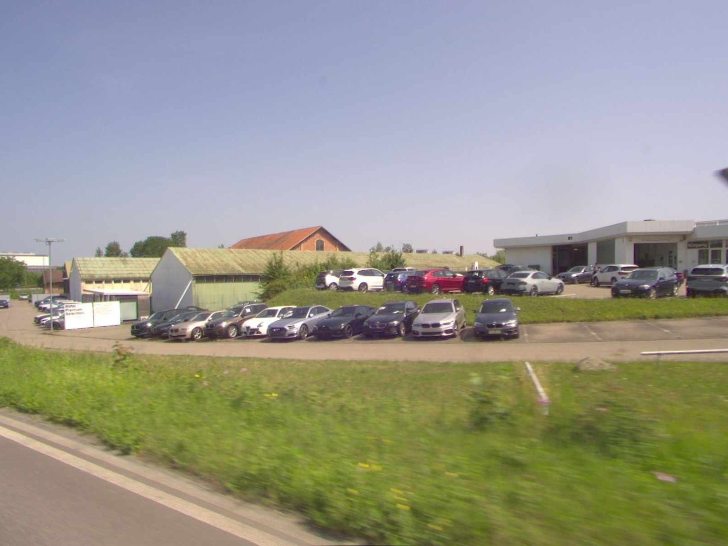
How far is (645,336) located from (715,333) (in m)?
2.20

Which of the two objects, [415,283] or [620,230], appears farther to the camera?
[620,230]

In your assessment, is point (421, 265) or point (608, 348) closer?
point (608, 348)

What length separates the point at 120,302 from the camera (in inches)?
1565

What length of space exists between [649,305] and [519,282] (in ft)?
20.0

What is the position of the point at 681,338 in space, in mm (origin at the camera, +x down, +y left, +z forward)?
(2150, -10819, 15221)

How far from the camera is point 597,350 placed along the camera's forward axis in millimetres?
14087

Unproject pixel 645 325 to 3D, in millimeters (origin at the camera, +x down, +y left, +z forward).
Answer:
(2085, -11592, 18408)

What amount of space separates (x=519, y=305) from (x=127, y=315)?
37.4 meters

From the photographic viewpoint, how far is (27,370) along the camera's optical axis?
22.7 ft

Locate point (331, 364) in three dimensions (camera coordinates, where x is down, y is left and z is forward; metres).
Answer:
(2.73, 1.02, 13.87)

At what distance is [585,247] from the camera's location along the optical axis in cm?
6155

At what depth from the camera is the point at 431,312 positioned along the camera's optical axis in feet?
69.8

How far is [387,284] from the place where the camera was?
96.1ft

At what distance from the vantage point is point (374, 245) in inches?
1830

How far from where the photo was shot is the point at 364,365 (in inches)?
522

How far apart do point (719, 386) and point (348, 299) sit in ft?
70.3

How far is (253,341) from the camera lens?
22.7 m

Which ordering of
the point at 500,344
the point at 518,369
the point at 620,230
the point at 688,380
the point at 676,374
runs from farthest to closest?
the point at 620,230 → the point at 500,344 → the point at 518,369 → the point at 676,374 → the point at 688,380

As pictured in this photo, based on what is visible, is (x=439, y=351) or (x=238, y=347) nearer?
(x=439, y=351)

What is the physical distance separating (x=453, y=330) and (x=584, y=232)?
41971 millimetres

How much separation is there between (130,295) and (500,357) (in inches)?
1592

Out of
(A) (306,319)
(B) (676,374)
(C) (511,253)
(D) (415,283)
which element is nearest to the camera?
(B) (676,374)
